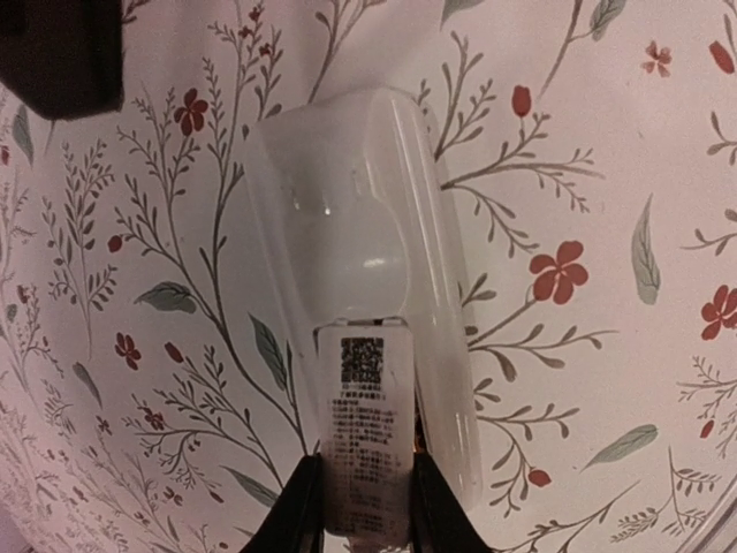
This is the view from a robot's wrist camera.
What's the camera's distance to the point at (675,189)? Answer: 8.6 cm
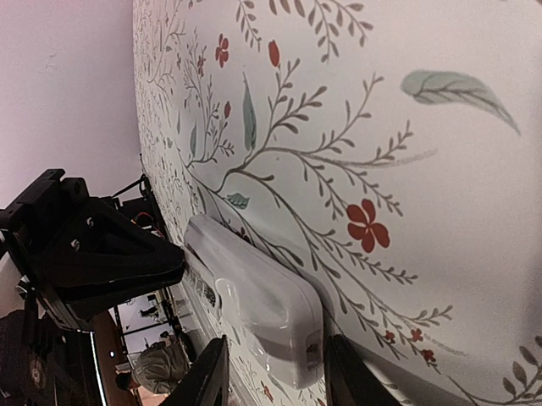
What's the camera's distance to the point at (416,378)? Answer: 6.2 cm
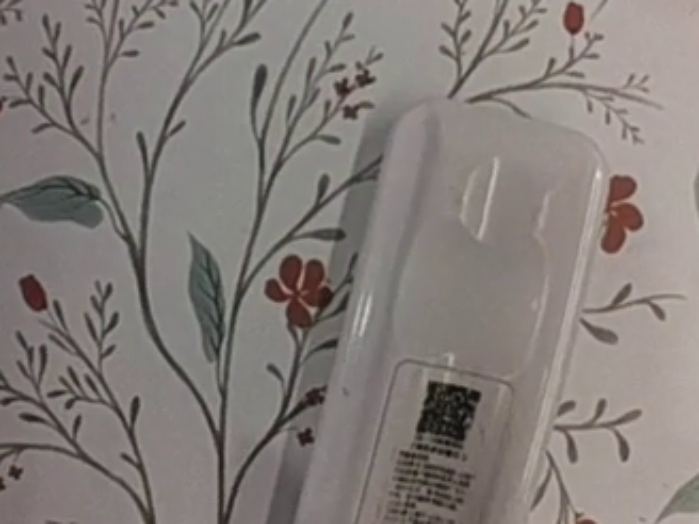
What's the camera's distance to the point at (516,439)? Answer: 13.9 cm
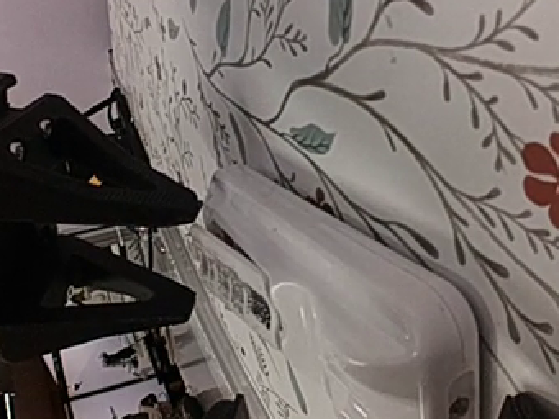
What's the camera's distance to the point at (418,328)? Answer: 9.3 cm
